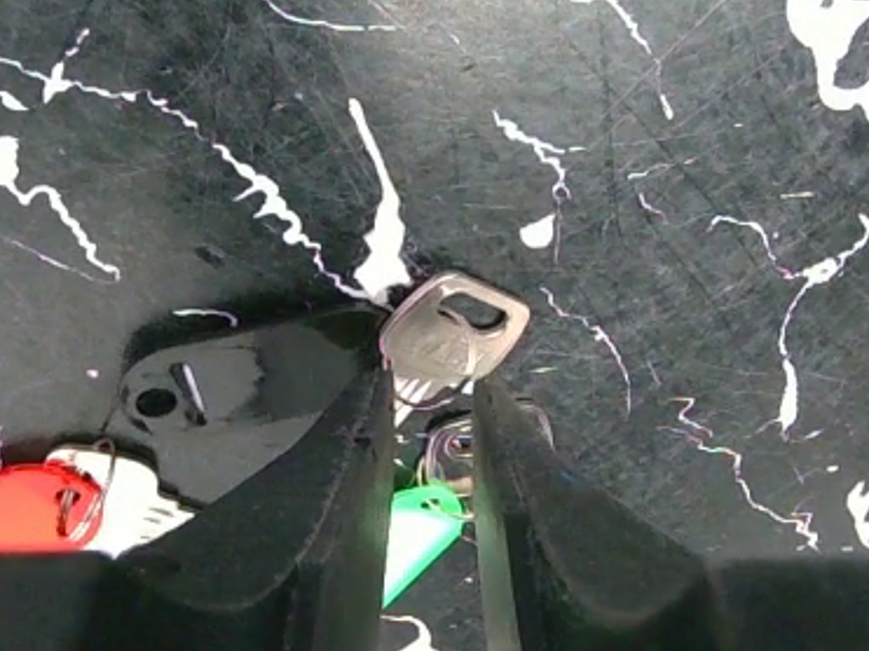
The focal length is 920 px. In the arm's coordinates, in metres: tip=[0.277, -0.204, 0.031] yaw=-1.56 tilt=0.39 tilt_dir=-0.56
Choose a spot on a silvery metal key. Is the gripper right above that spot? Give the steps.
Silvery metal key: at (436, 350)
Spot straight below the gripper: (417, 361)
Error right in the image ≈ 0.004 m
Error up in the image ≈ 0.002 m
Image right, in the arm's axes = (cos(yaw), sin(yaw)) = (cos(-1.56), sin(-1.56)) = (0.011, -1.000)
Image up, in the arm's axes = (-sin(yaw), cos(yaw)) = (1.000, 0.011)
Move = error right × image right + error up × image up = 0.004 × (0.011, -1.000) + 0.002 × (1.000, 0.011) = (0.002, -0.004) m
Goal = tip + move = (0.277, -0.204) + (0.002, -0.004) = (0.279, -0.208) m
Length of the move = √(0.002² + (-0.004)²) = 0.004 m
Lined up (within 0.02 m)? 0.004 < 0.02, so yes
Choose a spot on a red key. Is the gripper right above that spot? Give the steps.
Red key: at (40, 506)
Spot straight below the gripper: (417, 361)
Error right in the image ≈ -0.065 m
Error up in the image ≈ -0.020 m
Image right, in the arm's axes = (cos(yaw), sin(yaw)) = (cos(-1.56), sin(-1.56)) = (0.011, -1.000)
Image up, in the arm's axes = (-sin(yaw), cos(yaw)) = (1.000, 0.011)
Move = error right × image right + error up × image up = -0.065 × (0.011, -1.000) + (-0.020) × (1.000, 0.011) = (-0.021, 0.065) m
Goal = tip + move = (0.277, -0.204) + (-0.021, 0.065) = (0.256, -0.139) m
Length of the move = √((-0.021)² + 0.065²) = 0.068 m
Lined up (within 0.02 m)? 0.068 ≥ 0.02, so no
